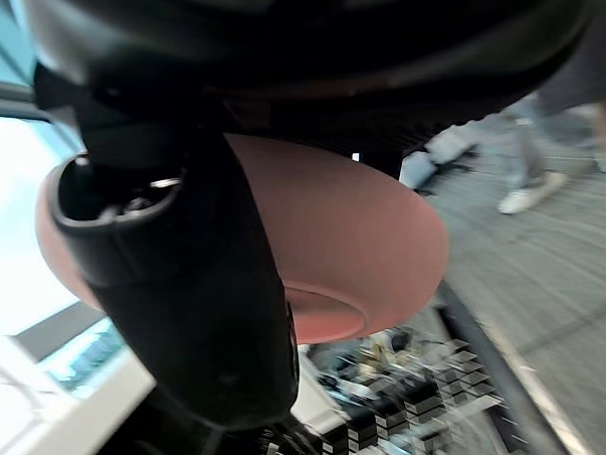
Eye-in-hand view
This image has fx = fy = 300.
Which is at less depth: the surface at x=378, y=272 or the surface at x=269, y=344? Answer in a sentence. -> I'd say the surface at x=269, y=344.
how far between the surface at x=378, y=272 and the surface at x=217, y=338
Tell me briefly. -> Estimated: 5.2 centimetres.
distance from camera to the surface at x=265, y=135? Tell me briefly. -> About 7.2 centimetres from the camera.
